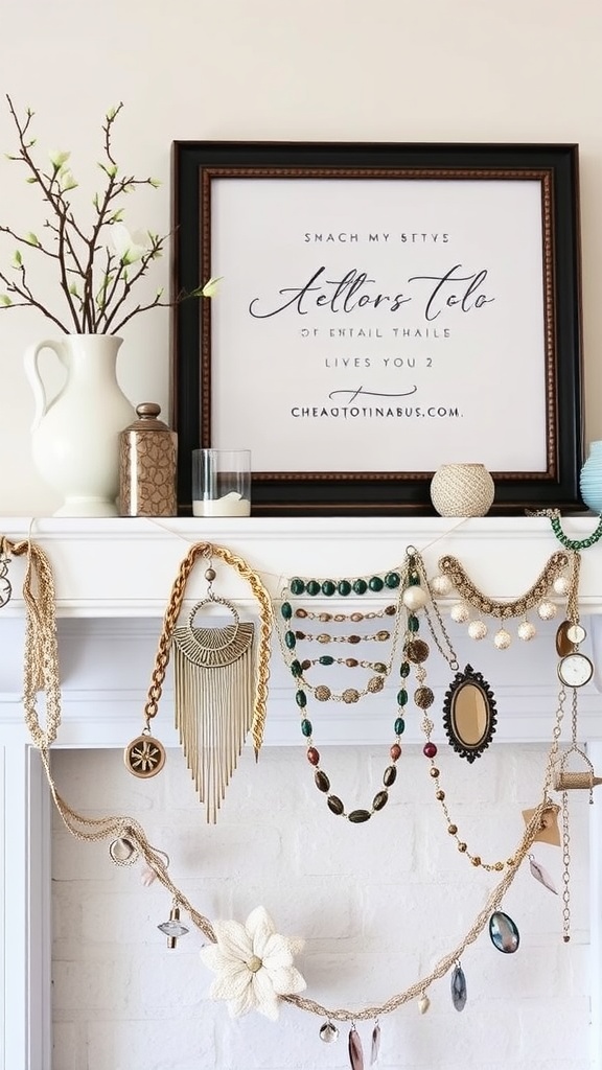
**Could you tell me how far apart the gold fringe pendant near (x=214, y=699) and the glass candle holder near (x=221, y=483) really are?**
About 0.22m

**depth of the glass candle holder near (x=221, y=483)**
About 1.60m

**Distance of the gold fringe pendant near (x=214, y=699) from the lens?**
About 1.57m

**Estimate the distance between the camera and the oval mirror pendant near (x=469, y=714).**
About 1.58m

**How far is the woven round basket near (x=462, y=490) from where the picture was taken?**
About 1.59m

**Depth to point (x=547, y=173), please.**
About 1.72m

